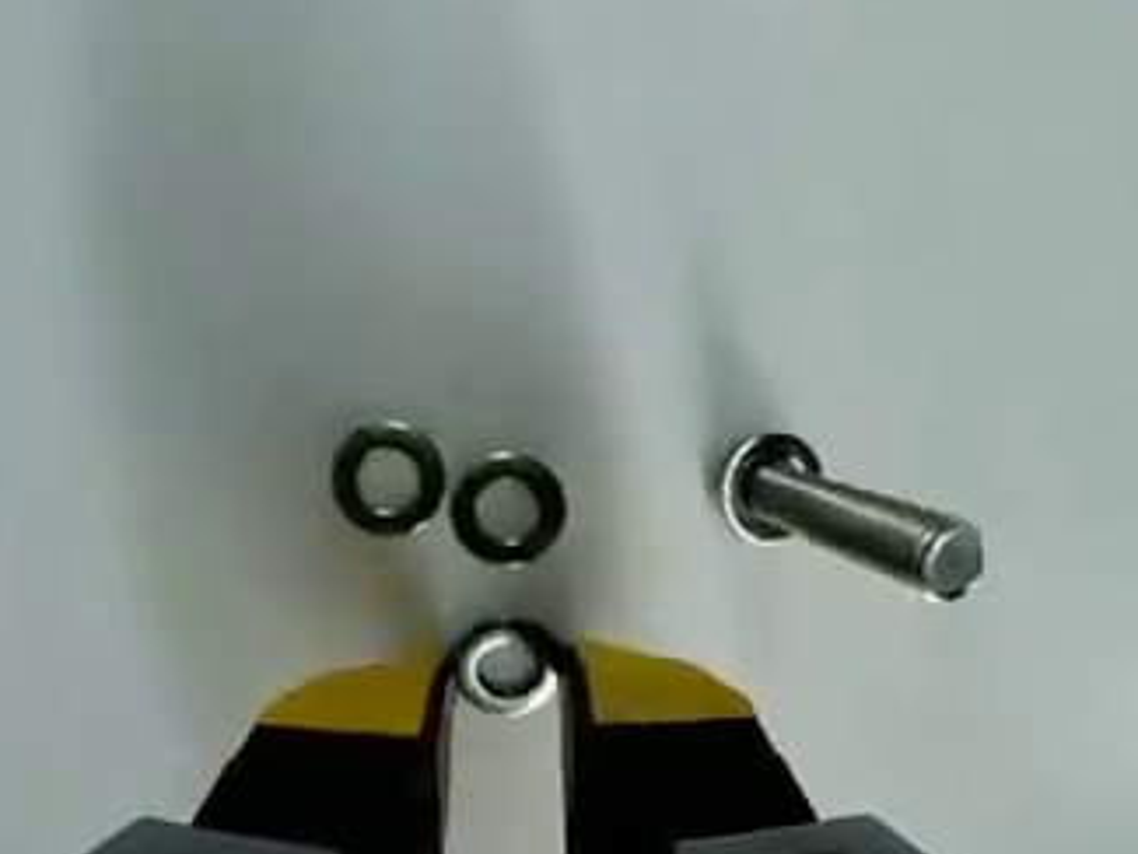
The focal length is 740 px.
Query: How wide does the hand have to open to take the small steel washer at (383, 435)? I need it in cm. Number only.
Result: 1.9
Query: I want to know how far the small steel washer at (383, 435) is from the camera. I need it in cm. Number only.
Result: 12.2
